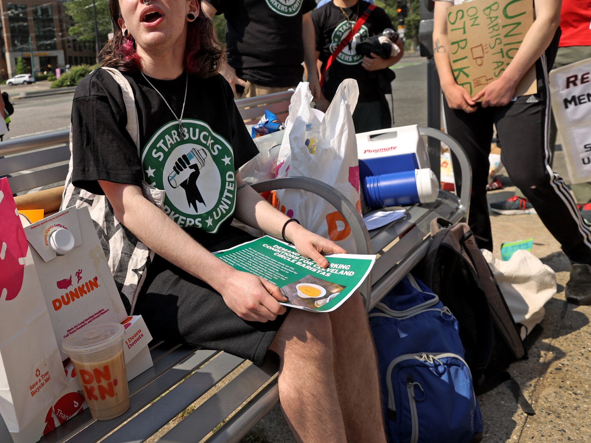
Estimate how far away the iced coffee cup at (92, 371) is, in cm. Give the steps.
Endpoints: (100, 323), (100, 420)
True size ≈ 24.0 cm
Apparent size = 420 − 323 = 97 px
Focal length ≈ 570 px
Distance = focal length × true size ÷ apparent size = 570 × 24.0 ÷ 97 = 141.0 cm
